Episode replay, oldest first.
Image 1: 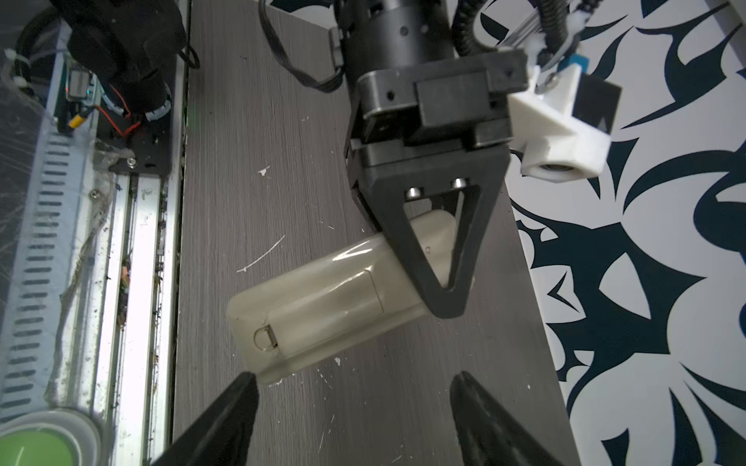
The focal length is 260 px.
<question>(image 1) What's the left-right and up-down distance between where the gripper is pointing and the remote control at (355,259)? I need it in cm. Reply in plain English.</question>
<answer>That's 0.1 cm to the right and 1.7 cm up.</answer>
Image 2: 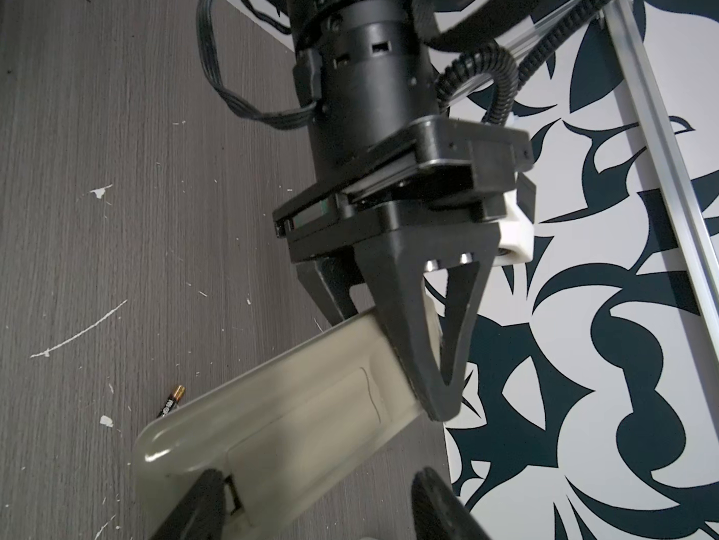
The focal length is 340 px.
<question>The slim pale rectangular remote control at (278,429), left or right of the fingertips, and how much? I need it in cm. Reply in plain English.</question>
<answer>Estimate: 1.2 cm to the left.</answer>
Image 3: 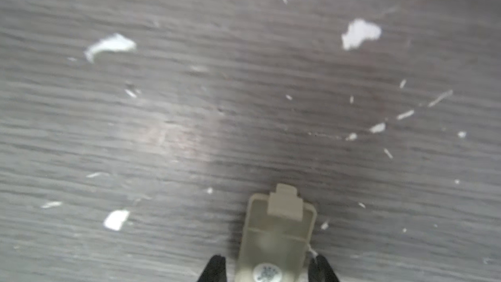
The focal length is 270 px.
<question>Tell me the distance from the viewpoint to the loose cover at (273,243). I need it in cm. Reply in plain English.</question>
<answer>Its depth is about 9.6 cm.</answer>
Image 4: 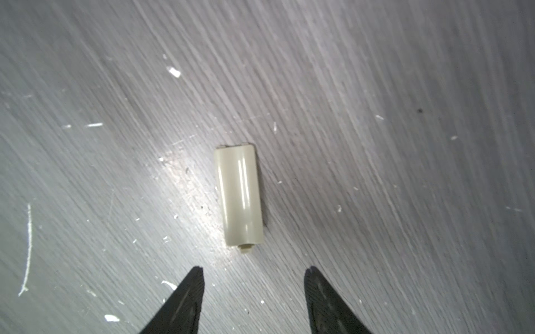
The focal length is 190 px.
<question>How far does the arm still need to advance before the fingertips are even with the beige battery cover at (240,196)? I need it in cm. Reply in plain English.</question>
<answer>3.5 cm more.</answer>
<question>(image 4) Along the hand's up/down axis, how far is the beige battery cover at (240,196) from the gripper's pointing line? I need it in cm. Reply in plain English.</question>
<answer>A correction of 2.1 cm up.</answer>
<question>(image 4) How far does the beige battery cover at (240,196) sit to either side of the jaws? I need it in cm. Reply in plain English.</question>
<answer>For the beige battery cover at (240,196): 0.8 cm to the left.</answer>
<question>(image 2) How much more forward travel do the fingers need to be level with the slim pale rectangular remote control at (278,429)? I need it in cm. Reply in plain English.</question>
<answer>Approximately 1.7 cm.</answer>
